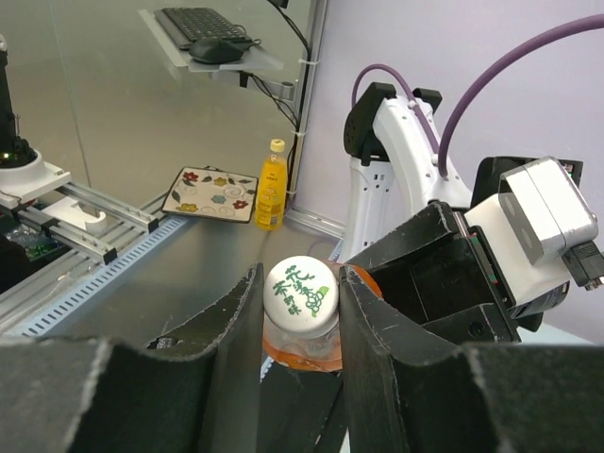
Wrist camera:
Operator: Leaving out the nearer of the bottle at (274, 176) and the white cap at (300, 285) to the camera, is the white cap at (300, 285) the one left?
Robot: No.
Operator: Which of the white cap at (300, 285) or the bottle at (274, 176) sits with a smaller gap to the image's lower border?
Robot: The white cap.
